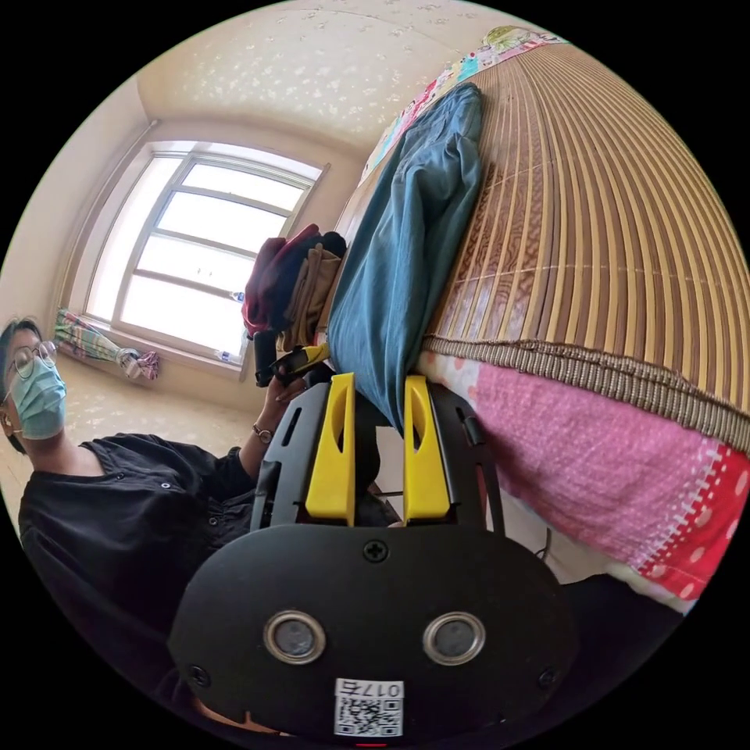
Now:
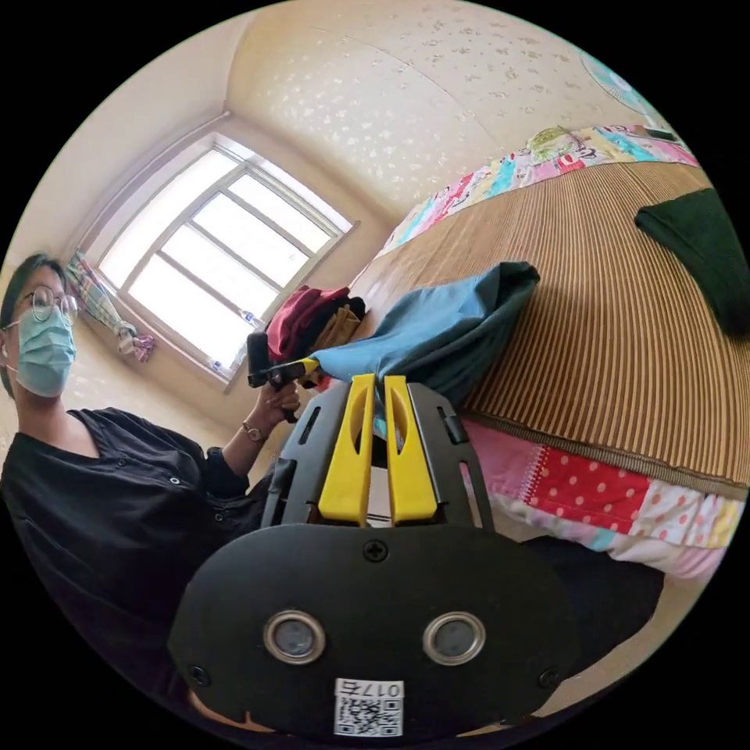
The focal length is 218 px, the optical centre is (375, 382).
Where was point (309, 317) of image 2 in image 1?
[275, 271]
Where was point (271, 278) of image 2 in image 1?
[253, 251]
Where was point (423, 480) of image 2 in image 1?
moved
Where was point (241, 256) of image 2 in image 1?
[216, 242]
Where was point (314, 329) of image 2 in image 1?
[284, 283]
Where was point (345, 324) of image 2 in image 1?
[322, 267]
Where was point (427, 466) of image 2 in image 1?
moved
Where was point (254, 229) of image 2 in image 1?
[221, 210]
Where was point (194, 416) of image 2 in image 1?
[216, 413]
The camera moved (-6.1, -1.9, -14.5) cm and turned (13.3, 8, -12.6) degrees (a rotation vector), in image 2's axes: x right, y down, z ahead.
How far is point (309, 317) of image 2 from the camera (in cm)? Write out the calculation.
In image 1: (275, 271)
Lens distortion: too large to triangulate
Depth by eye ≈ 64.5 cm
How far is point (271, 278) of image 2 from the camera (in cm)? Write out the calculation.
In image 1: (253, 251)
Lens distortion: too large to triangulate
Depth by eye ≈ 163.3 cm
